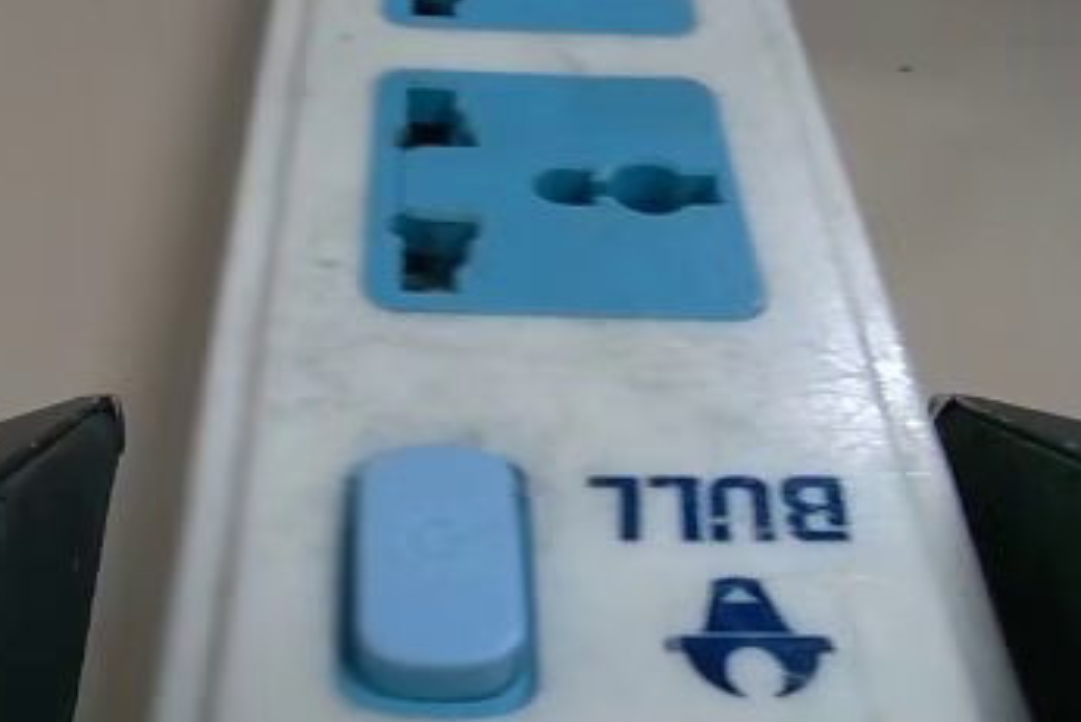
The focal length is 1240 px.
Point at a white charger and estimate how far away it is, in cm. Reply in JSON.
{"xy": [588, 692], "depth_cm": 7.8}
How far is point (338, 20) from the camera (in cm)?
13.0
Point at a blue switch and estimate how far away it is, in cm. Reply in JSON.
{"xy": [438, 573], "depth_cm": 7.8}
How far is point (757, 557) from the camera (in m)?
0.08
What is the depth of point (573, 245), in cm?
10.4
